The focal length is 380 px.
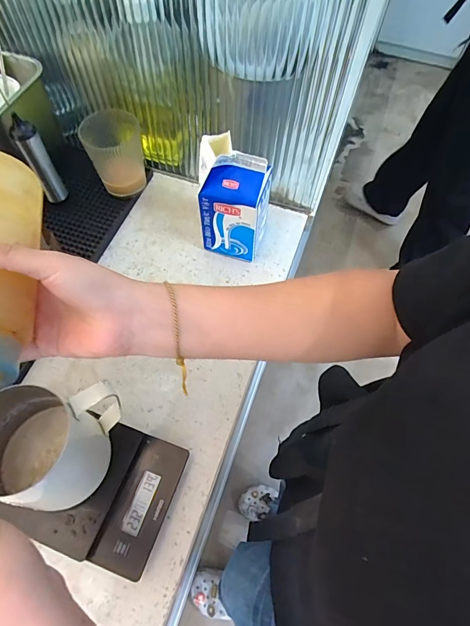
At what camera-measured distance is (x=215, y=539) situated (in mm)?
1050

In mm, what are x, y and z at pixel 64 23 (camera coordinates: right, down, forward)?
(-205, -348, 462)

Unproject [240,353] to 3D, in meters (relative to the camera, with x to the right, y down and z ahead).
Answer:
(0.004, 0.031, 0.287)

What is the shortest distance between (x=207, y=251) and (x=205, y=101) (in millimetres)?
191

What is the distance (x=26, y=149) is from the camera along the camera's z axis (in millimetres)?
469

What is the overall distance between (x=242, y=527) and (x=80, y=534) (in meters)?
0.823

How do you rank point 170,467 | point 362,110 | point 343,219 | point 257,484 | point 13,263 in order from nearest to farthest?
point 13,263, point 170,467, point 257,484, point 343,219, point 362,110

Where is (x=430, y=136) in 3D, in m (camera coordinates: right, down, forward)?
(0.621, -0.560, 1.223)

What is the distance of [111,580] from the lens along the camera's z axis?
1.176 ft

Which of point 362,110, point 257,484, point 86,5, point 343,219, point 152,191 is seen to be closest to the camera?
point 86,5

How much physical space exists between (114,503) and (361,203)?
138.4 centimetres

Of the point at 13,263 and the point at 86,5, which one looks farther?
the point at 86,5

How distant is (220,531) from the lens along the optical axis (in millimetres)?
1061

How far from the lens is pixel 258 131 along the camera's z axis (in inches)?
19.69

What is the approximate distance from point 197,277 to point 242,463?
0.806 metres

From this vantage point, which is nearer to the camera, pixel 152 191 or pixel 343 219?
pixel 152 191

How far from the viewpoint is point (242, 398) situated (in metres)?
0.439

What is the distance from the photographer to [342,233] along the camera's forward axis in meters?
1.455

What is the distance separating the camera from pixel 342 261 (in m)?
1.412

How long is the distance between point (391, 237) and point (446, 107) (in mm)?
456

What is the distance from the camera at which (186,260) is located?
527 millimetres

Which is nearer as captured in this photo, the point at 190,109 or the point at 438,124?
the point at 190,109

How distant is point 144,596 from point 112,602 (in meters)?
0.029
